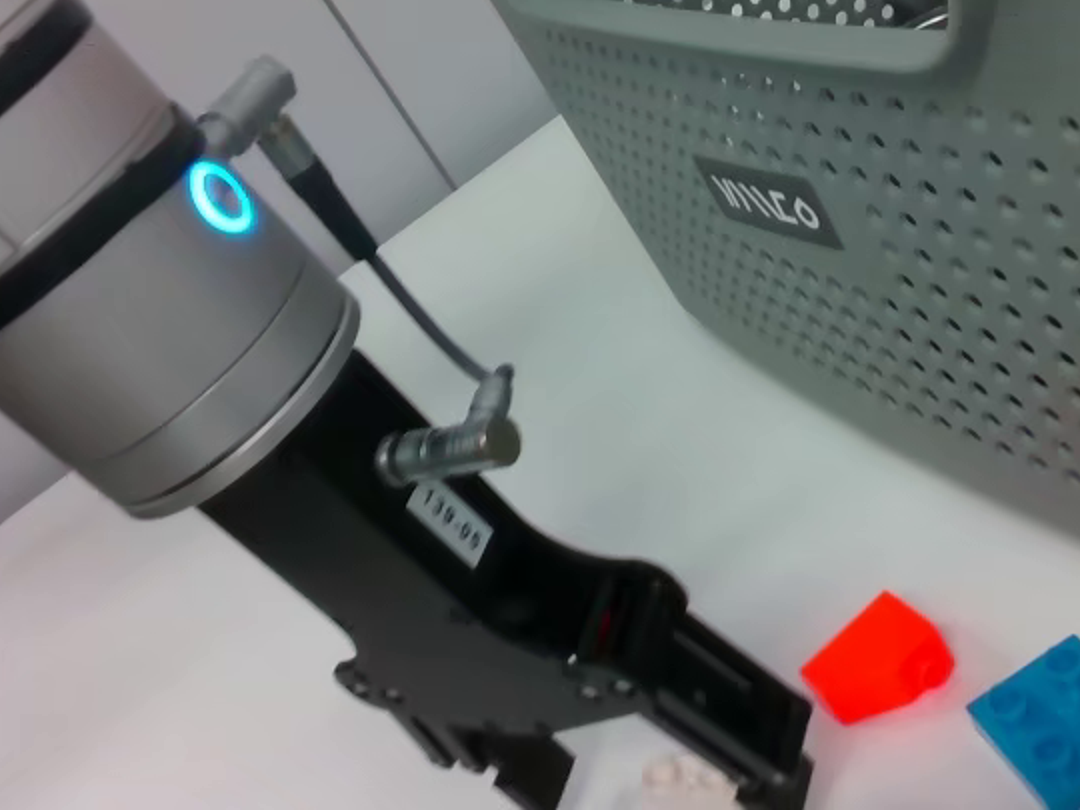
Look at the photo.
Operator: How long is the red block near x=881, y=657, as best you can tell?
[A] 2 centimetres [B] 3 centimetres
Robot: B
